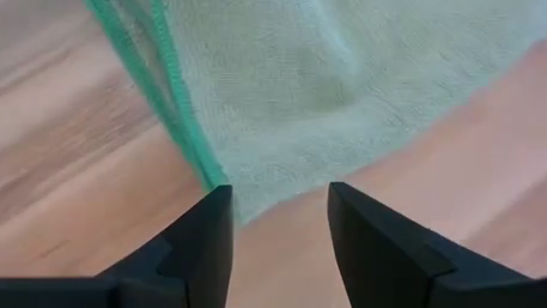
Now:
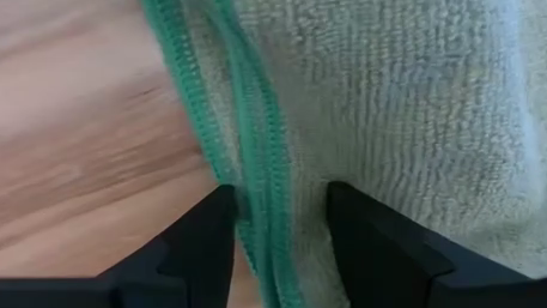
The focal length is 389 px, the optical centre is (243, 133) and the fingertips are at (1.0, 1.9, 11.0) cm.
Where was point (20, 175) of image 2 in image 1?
[46, 149]
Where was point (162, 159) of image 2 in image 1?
[133, 122]
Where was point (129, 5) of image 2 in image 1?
[96, 33]
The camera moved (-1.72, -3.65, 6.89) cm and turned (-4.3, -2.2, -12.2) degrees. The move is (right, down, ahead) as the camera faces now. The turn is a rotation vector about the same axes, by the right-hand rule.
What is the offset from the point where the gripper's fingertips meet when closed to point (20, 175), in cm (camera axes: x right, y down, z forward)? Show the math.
In image 1: (46, 149)
Lens distortion: small
Without the rotation = (46, 149) rotated by (4.3, 2.2, 12.2) degrees = (68, 80)
Disparity in y = 80 − 175 = -95 px
Pixels from centre = 80 − 133 = -53 px
Depth = (focal length × move down − pixels from centre × move ahead) ÷ disparity = (389 × (-3.65) − (-53) × 6.89) ÷ (-95) = (-1419.85 − (-365.17)) ÷ (-95) = -1054.68 ÷ (-95) = 11.1 cm
Right of the camera = (x − centre x) × depth ÷ focal length = (20 − 243) × 11.1 ÷ 389 = -6.4 cm
Down from the camera = (y − centre y) × depth ÷ focal length = (175 − 133) × 11.1 ÷ 389 = 1.2 cm
Offset = (right, down, depth) − fingertips = (-6.4, 1.2, 11.1) − (1.0, 1.9, 11.0) = (-7.4, -0.7, 0.1) cm
Would closing now pinch that exact spot? no
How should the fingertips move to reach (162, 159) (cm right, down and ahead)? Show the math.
In image 1: (133, 122)
Lens distortion: small
Without the rotation = (133, 122) rotated by (4.3, 2.2, 12.2) degrees = (156, 72)
Disparity in y = 72 − 159 = -87 px
Pixels from centre = 72 − 133 = -61 px
Depth = (focal length × move down − pixels from centre × move ahead) ÷ disparity = (389 × (-3.65) − (-61) × 6.89) ÷ (-87) = (-1419.85 − (-420.29)) ÷ (-87) = -999.56 ÷ (-87) = 11.5 cm
Right of the camera = (x − centre x) × depth ÷ focal length = (162 − 243) × 11.5 ÷ 389 = -2.4 cm
Down from the camera = (y − centre y) × depth ÷ focal length = (159 − 133) × 11.5 ÷ 389 = 0.8 cm
Offset = (right, down, depth) − fingertips = (-2.4, 0.8, 11.5) − (1.0, 1.9, 11.0) = (-3.4, -1.1, 0.5) cm
Would closing now pinch that exact spot? maybe
